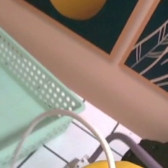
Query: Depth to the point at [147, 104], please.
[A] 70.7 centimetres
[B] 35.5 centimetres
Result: [A]
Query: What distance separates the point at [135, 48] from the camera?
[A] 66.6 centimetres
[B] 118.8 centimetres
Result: [A]
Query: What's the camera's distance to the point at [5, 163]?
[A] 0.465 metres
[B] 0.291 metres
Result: [A]
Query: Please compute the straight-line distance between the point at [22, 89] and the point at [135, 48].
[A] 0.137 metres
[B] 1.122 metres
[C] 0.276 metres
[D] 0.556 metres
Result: [C]
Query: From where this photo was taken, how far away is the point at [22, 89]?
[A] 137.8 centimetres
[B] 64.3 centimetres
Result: [B]
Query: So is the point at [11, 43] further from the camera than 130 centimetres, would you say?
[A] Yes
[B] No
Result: [B]
